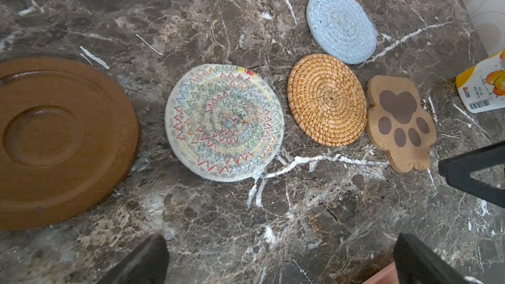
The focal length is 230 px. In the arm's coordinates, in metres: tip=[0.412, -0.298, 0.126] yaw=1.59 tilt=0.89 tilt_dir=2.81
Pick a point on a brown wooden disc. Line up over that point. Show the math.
Brown wooden disc: pixel (48, 122)
Where the gripper would land: (226, 231)
Error right in the picture: about -0.130 m
Error up in the picture: about 0.070 m
Picture right, in the arm's axes = (cos(yaw), sin(yaw)) = (cos(1.59), sin(1.59)) = (-0.019, 1.000)
Picture up, in the arm's axes = (-sin(yaw), cos(yaw)) = (-1.000, -0.019)
Move = error right * picture right + error up * picture up = -0.130 * (-0.019, 1.000) + 0.070 * (-1.000, -0.019) = (-0.068, -0.131) m
Target = tip + move = (0.412, -0.298) + (-0.068, -0.131) = (0.344, -0.429) m
Distance to move = sqrt((-0.068)^2 + (-0.131)^2) = 0.148 m
Lined up before the move (within 0.02 m)? 0.148 >= 0.02, so no
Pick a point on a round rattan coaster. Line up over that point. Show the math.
Round rattan coaster: pixel (324, 89)
Where the gripper would land: (226, 231)
Error right in the picture: about 0.101 m
Error up in the picture: about 0.137 m
Picture right, in the arm's axes = (cos(yaw), sin(yaw)) = (cos(1.59), sin(1.59)) = (-0.019, 1.000)
Picture up, in the arm's axes = (-sin(yaw), cos(yaw)) = (-1.000, -0.019)
Move = error right * picture right + error up * picture up = 0.101 * (-0.019, 1.000) + 0.137 * (-1.000, -0.019) = (-0.139, 0.098) m
Target = tip + move = (0.412, -0.298) + (-0.139, 0.098) = (0.273, -0.200) m
Distance to move = sqrt((-0.139)^2 + 0.098^2) = 0.170 m
Lined up before the move (within 0.02 m)? 0.170 >= 0.02, so no
